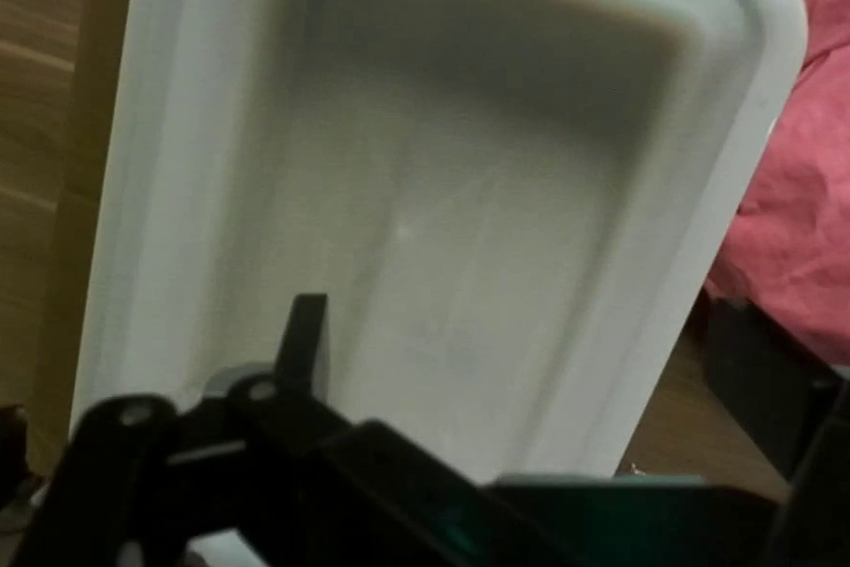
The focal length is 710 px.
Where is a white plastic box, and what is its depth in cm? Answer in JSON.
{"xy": [463, 63], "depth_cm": 37.9}
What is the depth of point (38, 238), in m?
0.828
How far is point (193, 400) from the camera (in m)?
0.468
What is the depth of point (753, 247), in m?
0.571
